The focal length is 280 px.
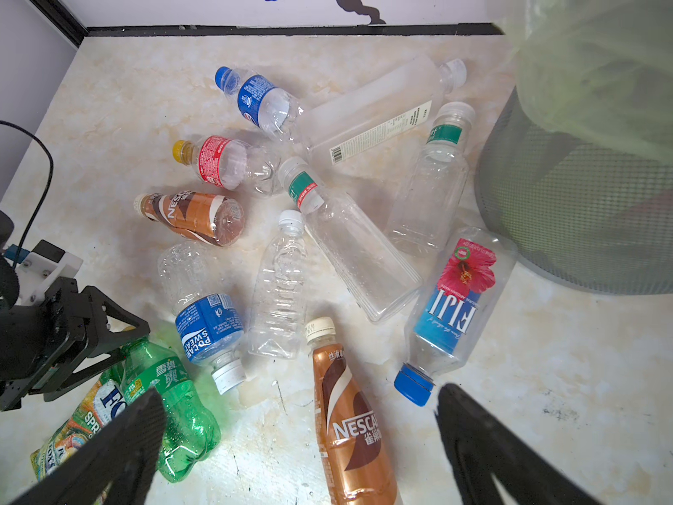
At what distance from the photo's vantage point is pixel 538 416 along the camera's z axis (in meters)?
0.29

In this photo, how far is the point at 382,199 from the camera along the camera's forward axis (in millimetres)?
357

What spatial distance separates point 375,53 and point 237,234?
1.030 ft

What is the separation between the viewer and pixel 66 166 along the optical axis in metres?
0.43

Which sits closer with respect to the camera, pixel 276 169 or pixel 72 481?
pixel 72 481

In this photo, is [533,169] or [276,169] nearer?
[533,169]

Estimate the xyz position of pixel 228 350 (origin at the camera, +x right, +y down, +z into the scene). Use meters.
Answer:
(-0.117, 0.098, 0.295)

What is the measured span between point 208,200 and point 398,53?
326 mm

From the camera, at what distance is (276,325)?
0.33 metres

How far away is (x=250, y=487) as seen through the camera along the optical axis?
297mm

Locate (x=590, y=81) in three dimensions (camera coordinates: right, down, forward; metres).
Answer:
(0.111, -0.071, 0.139)

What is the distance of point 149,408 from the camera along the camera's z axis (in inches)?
3.22

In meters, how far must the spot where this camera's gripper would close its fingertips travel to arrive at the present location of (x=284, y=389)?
0.24

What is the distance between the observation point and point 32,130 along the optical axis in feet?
1.62

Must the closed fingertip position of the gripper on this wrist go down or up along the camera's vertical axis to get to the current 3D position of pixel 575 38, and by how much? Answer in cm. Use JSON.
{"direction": "up", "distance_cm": 13.2}

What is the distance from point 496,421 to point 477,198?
303 millimetres

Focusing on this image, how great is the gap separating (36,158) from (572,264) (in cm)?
78.5

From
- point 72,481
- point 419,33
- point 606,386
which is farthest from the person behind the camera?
point 419,33

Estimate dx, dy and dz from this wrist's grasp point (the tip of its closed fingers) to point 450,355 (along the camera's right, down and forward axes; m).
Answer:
(0.109, 0.035, 0.165)

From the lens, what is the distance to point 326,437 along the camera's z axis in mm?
254

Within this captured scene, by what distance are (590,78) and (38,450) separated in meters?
0.58

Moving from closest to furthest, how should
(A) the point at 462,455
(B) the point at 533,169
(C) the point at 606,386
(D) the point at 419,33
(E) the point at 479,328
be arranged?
(A) the point at 462,455, (B) the point at 533,169, (E) the point at 479,328, (C) the point at 606,386, (D) the point at 419,33

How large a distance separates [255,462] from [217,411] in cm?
6.5

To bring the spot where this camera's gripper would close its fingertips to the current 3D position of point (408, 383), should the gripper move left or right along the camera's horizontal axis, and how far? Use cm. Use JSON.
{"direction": "right", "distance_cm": 7.6}

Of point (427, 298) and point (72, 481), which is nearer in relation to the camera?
point (72, 481)

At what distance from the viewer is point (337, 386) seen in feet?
0.89

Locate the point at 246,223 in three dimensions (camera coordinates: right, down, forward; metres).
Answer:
(-0.123, -0.037, 0.369)
